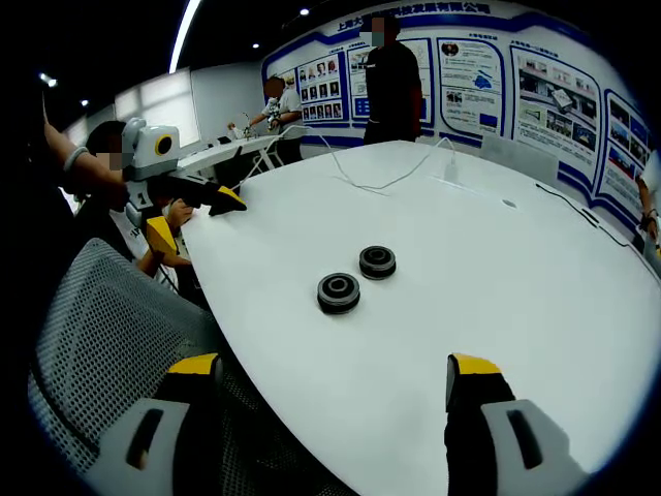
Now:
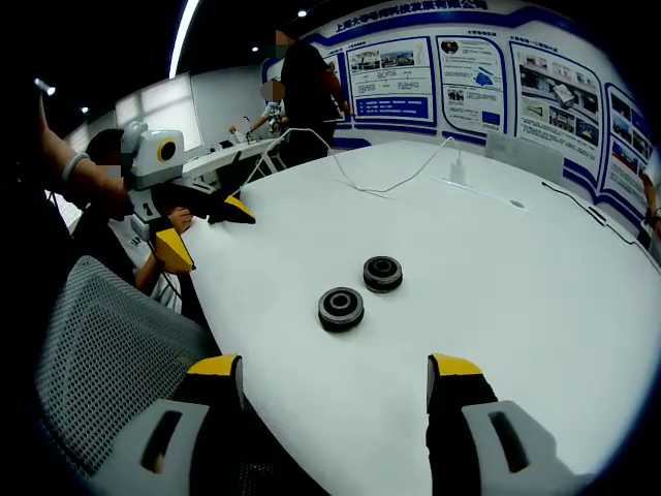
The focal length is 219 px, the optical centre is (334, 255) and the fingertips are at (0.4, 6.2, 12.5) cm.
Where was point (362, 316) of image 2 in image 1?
[358, 299]
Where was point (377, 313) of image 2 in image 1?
[372, 298]
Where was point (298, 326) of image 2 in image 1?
[297, 308]
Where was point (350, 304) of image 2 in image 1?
[347, 288]
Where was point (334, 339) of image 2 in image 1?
[331, 320]
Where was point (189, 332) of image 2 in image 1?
[192, 315]
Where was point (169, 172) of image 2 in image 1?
[166, 165]
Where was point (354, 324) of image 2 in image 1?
[351, 307]
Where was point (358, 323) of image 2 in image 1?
[355, 306]
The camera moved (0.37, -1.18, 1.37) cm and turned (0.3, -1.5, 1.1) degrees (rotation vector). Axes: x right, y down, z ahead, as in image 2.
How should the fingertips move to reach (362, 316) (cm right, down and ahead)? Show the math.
Same point in image 1: (358, 299)
Lens distortion: small
Without the rotation = (358, 299) rotated by (-0.3, 1.5, -1.1) degrees = (365, 300)
Parallax in y = 300 - 316 = -16 px
Pixels from centre = 300 - 255 = 45 px
Depth = (focal length · move down - pixels from centre · move ahead) / parallax = (219 · (-1.18) - 45 · 1.37) / (-16) = (-258.42 - 61.65) / (-16) = -320.07 / (-16) = 20.0 cm
Right of the camera ≈ 2.7 cm
Down from the camera ≈ 5.7 cm
From the fingertips = (right, down, depth) - fingertips = (2.7, 5.7, 20.0) - (0.4, 6.2, 12.5) = (2.3, -0.5, 7.5) cm
If I closed now, would that point be between the fingertips? no
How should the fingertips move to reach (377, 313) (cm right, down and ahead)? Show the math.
Same point in image 1: (372, 298)
Lens distortion: too large to triangulate
Depth ≈ 20.7 cm
Right of the camera ≈ 4.2 cm
Down from the camera ≈ 5.7 cm
From the fingertips = (right, down, depth) - fingertips = (4.2, 5.7, 20.7) - (0.4, 6.2, 12.5) = (3.8, -0.5, 8.2) cm
If I closed now, would that point be between the fingertips? no
